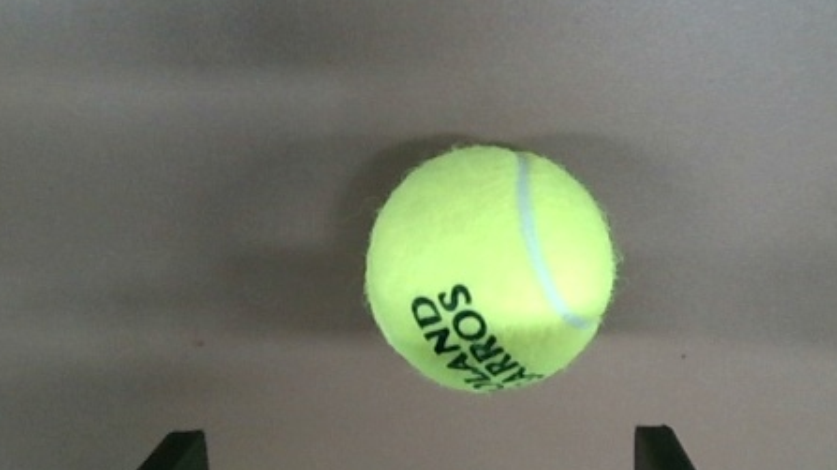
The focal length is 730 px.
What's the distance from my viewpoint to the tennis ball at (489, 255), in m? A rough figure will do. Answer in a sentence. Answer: The distance from the camera to the tennis ball at (489, 255) is 0.18 m.
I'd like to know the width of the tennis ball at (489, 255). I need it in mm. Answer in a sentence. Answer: For the tennis ball at (489, 255), the width is 65 mm.
